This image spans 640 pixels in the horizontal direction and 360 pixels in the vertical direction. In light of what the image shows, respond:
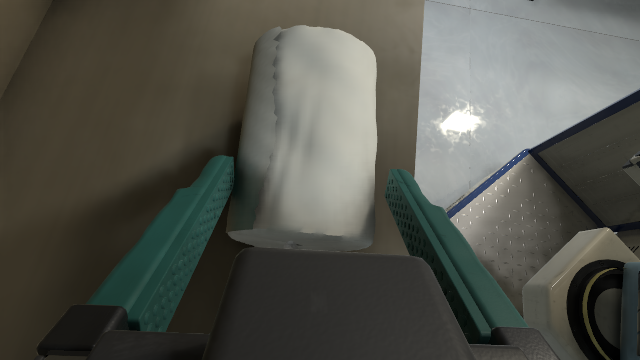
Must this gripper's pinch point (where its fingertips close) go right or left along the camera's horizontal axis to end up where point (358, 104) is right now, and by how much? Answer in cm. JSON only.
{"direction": "right", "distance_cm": 2.5}

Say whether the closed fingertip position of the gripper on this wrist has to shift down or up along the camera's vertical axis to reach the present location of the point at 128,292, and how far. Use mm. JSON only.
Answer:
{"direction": "down", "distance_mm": 29}

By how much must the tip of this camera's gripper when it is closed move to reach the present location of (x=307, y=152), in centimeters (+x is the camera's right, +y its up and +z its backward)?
(-0.2, 1.2, 1.6)

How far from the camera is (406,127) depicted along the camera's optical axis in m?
0.25

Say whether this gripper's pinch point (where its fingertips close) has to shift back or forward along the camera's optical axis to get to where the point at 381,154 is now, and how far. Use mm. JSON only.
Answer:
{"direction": "forward", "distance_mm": 71}

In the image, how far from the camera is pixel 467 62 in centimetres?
129.7

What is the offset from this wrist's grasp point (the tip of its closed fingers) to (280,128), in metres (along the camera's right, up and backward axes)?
(-0.015, 0.024, 0.010)

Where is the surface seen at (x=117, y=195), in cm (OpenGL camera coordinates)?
(-13.7, -1.0, -21.4)

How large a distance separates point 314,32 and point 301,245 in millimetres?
117

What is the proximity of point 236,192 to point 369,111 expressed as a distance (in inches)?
3.23

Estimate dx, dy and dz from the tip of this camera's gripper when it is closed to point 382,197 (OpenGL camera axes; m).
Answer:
(0.050, -0.014, -0.061)

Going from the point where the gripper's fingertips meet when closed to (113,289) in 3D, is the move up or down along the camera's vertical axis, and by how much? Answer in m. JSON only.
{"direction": "down", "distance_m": 0.029}

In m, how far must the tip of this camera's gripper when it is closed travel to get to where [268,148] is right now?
0.03

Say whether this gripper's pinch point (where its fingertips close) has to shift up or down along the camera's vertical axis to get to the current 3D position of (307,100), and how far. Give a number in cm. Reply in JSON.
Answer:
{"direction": "up", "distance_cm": 3.8}

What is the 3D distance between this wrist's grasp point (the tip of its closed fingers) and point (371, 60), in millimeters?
78

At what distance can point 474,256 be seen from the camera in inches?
4.15

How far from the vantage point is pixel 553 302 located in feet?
1.30

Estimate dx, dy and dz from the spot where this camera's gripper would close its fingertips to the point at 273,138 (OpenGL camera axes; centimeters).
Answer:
(-1.8, 1.8, 1.5)

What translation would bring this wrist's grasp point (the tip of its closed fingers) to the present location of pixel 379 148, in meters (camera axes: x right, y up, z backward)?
(0.050, 0.022, -0.072)

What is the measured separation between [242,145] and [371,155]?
68 mm
